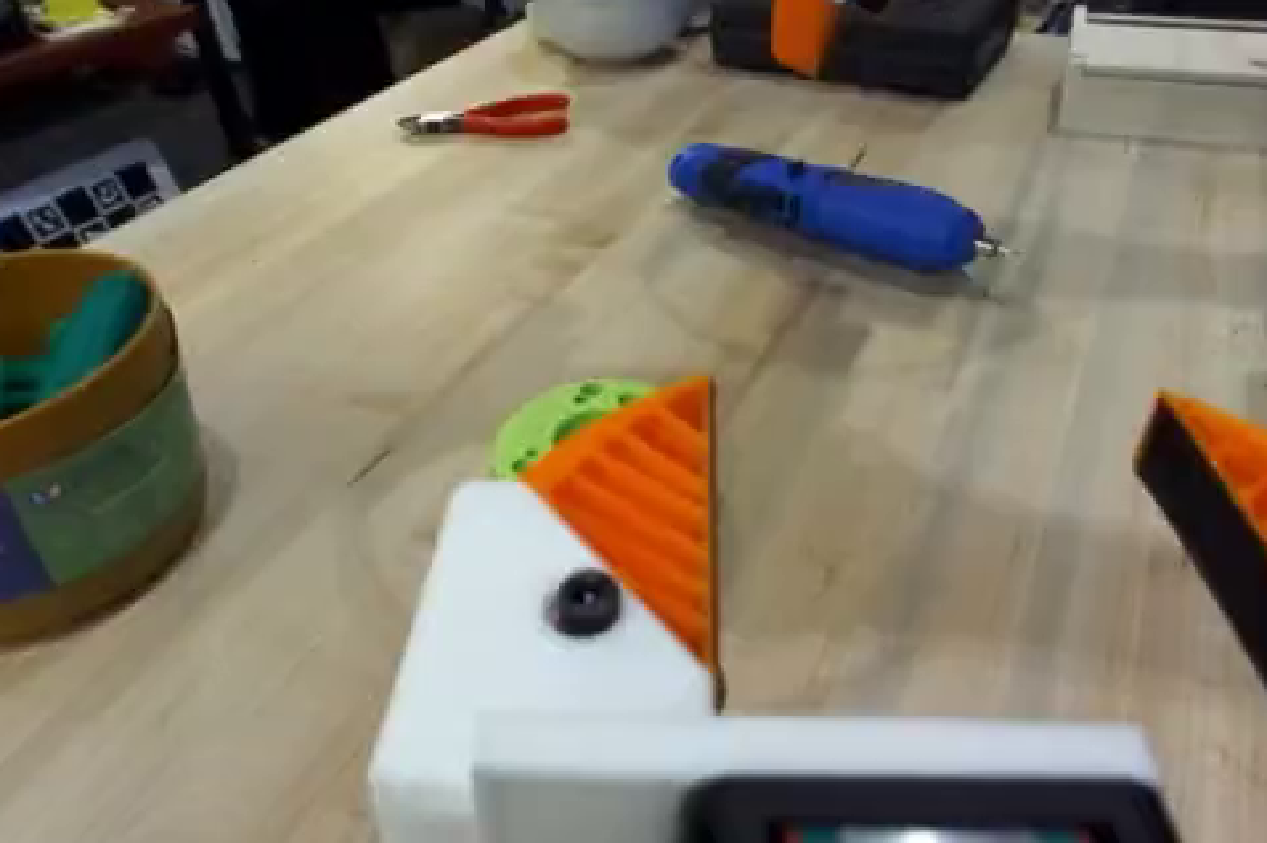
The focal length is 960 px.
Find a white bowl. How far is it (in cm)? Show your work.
Pixel: (608, 1)
Opposite edges: (527, 9), (693, 3)
Apparent span = √((693 − 527)² + (9 − 3)²) = 166 px
Real span ≈ 14.6 cm
Depth = focal length × real span / apparent span = 960 × 14.6 / 166 = 84.4 cm
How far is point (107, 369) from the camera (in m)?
0.332
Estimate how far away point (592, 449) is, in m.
0.167
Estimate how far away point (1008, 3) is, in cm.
83.4
